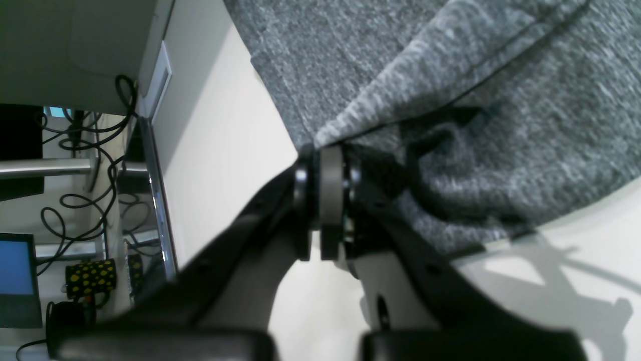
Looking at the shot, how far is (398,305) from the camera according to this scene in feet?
0.222

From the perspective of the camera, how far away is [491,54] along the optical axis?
0.359 ft

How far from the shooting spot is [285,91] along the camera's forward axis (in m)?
0.210

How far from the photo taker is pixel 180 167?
0.370 meters

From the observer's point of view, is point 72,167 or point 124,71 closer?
point 124,71

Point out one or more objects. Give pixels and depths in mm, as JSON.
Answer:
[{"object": "T-shirt", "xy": [501, 75], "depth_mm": 113}, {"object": "blue screen", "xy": [17, 271], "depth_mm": 575}, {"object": "yellow-dotted black mug", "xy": [90, 276], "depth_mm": 662}]

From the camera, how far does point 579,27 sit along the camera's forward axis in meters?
0.099

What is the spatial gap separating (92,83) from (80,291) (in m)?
0.504

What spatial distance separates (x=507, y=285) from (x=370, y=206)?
0.254 ft

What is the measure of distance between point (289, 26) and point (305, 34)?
22 millimetres

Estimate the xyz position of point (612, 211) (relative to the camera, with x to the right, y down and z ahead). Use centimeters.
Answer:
(9.9, 1.0, 9.2)

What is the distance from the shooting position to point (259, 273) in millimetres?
77

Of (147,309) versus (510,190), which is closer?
(147,309)

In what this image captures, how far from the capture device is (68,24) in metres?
0.389

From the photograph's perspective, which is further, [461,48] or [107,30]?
[107,30]

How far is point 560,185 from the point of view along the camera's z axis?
10.0cm

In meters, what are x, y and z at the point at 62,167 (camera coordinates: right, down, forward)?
(-0.824, -0.051, 0.838)

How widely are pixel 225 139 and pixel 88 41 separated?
347 millimetres
